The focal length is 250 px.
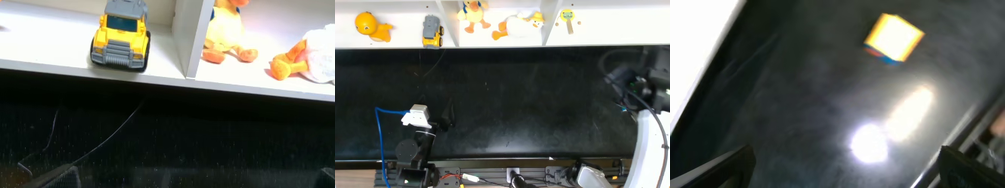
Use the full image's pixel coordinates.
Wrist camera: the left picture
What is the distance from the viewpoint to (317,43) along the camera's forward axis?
338 millimetres

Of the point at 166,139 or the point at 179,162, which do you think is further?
the point at 166,139

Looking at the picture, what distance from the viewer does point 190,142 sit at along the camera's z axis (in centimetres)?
33.6

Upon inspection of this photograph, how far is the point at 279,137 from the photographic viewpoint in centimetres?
38.0

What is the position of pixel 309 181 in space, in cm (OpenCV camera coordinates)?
(18.9, 11.7, 30.9)

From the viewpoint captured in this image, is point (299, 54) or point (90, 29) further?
point (90, 29)

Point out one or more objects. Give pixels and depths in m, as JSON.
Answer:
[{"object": "truck", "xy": [121, 33], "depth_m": 0.268}]

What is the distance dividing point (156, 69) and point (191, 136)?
112mm

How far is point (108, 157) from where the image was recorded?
292mm

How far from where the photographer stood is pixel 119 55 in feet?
0.86

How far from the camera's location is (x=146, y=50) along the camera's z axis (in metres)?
0.28

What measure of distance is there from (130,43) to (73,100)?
0.16m

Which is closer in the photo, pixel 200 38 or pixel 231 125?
pixel 200 38

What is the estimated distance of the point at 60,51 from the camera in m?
0.30

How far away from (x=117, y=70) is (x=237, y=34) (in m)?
0.19

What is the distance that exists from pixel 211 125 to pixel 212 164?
0.08 meters

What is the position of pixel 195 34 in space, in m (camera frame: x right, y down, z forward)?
(0.031, -0.065, 0.274)

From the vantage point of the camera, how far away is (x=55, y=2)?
1.418ft
